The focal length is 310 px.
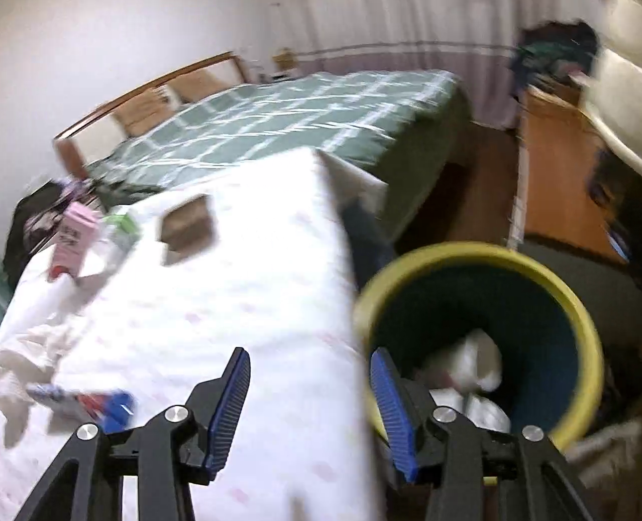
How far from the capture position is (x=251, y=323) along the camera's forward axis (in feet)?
0.749

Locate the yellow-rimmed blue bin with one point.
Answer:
[584, 333]

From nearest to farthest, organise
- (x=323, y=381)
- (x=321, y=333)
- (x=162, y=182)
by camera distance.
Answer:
(x=323, y=381), (x=321, y=333), (x=162, y=182)

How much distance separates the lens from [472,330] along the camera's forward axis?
13.54 inches

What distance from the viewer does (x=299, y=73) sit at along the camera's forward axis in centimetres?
304.3

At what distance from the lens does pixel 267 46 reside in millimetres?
2900

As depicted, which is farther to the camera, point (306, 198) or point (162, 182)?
point (162, 182)

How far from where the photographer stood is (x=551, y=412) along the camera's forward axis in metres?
0.211

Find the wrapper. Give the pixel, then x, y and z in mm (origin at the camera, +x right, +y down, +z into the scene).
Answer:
(87, 403), at (-178, 106, 165)

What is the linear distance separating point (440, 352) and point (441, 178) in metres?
1.747

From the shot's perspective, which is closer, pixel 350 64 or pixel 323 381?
pixel 323 381

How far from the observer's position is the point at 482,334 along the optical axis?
336 mm

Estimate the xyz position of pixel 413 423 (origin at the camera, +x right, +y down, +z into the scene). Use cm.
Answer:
(2.5, 4.3, 7.2)

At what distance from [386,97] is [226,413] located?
1511mm

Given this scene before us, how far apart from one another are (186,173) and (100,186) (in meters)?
1.061

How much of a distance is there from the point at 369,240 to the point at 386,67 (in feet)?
9.225

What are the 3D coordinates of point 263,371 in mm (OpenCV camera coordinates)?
(-38, 74, 195)

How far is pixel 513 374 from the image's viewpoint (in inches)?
12.48

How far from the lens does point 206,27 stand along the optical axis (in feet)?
7.402
